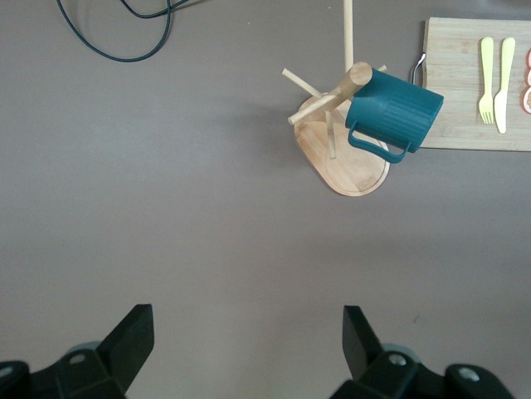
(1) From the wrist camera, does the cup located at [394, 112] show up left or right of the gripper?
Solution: right
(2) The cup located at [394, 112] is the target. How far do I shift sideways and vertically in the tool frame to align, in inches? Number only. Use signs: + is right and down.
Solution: (6.3, -5.9)
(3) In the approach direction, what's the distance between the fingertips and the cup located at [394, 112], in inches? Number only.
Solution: 9.0
